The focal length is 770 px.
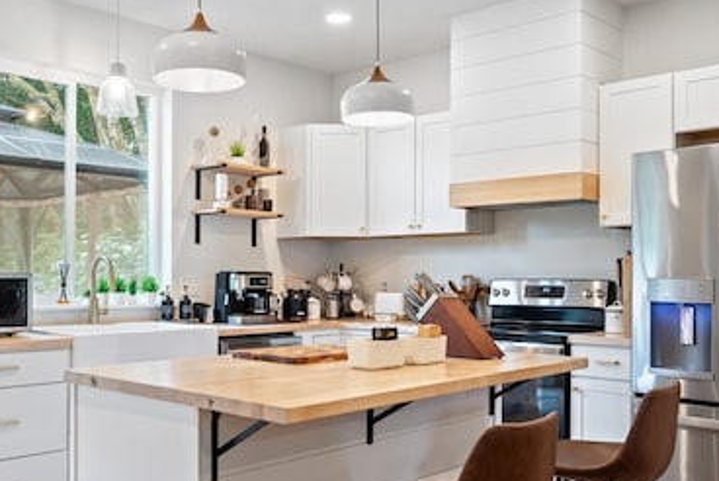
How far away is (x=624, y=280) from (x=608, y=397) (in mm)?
739

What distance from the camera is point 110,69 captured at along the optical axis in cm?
423

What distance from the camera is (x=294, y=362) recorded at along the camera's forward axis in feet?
8.04

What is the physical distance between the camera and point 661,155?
3579 mm

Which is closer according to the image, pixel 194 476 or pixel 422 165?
pixel 194 476

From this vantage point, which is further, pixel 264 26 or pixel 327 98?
pixel 327 98

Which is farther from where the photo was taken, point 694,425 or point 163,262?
point 163,262

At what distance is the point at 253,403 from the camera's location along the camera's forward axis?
1683mm

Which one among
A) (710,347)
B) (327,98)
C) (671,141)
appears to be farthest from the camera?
(327,98)

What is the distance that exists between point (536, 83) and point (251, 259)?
2.19 meters

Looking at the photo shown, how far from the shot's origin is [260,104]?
5402 millimetres

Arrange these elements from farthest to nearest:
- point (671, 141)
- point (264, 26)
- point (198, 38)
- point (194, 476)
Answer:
1. point (264, 26)
2. point (671, 141)
3. point (198, 38)
4. point (194, 476)

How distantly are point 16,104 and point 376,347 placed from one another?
9.59 ft

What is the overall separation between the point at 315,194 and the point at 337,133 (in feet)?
1.44

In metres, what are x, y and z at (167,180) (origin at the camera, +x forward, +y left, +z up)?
(4.83, 1.22, 0.38)

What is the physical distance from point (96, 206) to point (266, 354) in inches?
95.9

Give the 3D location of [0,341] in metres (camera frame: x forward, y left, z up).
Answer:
(3.34, 1.61, -0.45)

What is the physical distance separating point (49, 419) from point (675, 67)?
12.1ft

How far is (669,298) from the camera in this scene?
11.4 ft

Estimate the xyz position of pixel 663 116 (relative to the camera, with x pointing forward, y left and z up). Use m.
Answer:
(4.05, -1.51, 0.61)

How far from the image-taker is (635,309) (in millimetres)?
3605

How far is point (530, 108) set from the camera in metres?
4.36

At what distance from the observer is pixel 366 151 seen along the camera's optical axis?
5.36 m
